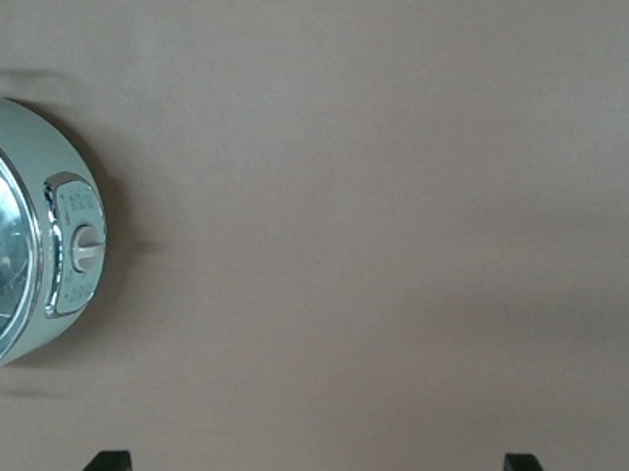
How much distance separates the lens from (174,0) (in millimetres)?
588

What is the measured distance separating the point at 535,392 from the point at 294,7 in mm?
434

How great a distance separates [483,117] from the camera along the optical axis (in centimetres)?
57.4

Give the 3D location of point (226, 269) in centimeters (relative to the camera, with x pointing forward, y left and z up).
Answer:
(61.8, 8.5, -3.3)

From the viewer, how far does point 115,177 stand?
2.023ft

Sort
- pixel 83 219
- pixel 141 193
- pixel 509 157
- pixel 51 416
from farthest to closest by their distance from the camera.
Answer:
pixel 51 416 > pixel 141 193 > pixel 509 157 > pixel 83 219

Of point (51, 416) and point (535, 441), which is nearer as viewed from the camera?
point (535, 441)

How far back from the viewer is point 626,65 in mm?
555

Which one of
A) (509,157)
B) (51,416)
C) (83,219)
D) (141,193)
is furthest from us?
(51,416)

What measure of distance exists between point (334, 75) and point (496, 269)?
23.8 centimetres

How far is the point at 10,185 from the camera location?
49.7 centimetres

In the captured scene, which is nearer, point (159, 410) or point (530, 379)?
point (530, 379)

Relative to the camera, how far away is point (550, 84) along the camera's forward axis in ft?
1.850

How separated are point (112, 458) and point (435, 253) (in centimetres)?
47.3

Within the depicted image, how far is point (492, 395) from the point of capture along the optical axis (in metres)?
0.609

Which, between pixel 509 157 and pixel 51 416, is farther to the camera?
pixel 51 416

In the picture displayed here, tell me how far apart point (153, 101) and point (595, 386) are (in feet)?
1.667

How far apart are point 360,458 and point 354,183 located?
0.279 m

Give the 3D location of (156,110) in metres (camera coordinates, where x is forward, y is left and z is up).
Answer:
(0.604, 0.148, 0.117)

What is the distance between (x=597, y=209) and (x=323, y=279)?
26.8 centimetres

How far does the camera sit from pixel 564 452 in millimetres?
609

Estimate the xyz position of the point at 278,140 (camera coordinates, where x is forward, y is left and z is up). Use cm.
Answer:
(59.6, 3.3, 8.9)

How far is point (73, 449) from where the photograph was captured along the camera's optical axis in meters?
0.662
